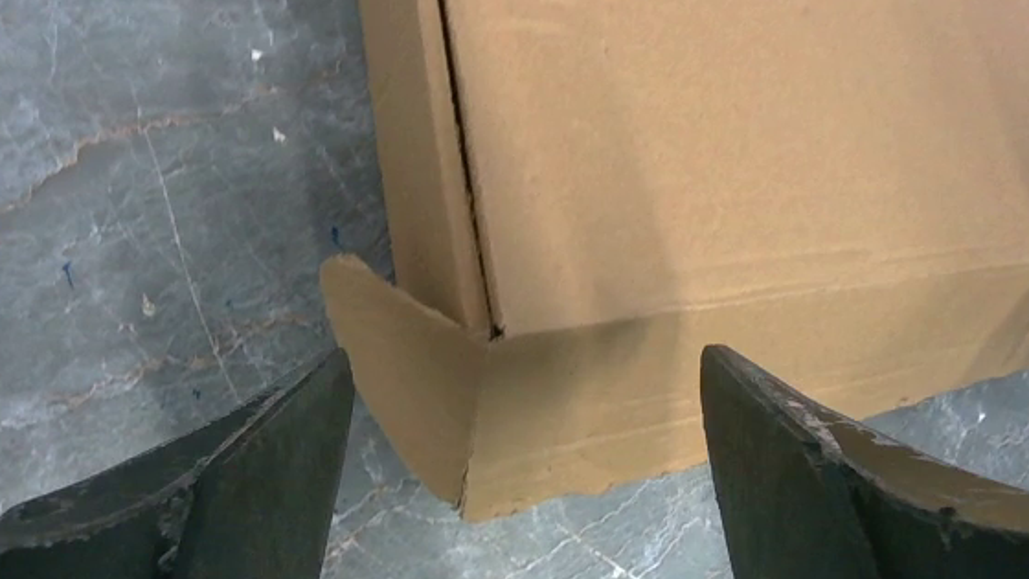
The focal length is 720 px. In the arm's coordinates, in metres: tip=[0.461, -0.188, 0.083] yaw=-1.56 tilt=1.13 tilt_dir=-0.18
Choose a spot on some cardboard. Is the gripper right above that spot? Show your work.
Cardboard: pixel (759, 94)
Going straight down, the gripper lands at: (516, 365)
Offset right in the image ≈ 0.066 m
Offset up in the image ≈ 0.071 m
Image right, in the arm's axes = (cos(yaw), sin(yaw)) = (cos(-1.56), sin(-1.56)) = (0.011, -1.000)
Image up, in the arm's axes = (-sin(yaw), cos(yaw)) = (1.000, 0.011)
Move = offset right × image right + offset up × image up = 0.066 × (0.011, -1.000) + 0.071 × (1.000, 0.011) = (0.072, -0.065) m
Goal = tip + move = (0.461, -0.188) + (0.072, -0.065) = (0.533, -0.253) m
Distance to move = √(0.072² + (-0.065)²) = 0.097 m
Lined up (within 0.02 m)? 0.097 ≥ 0.02, so no
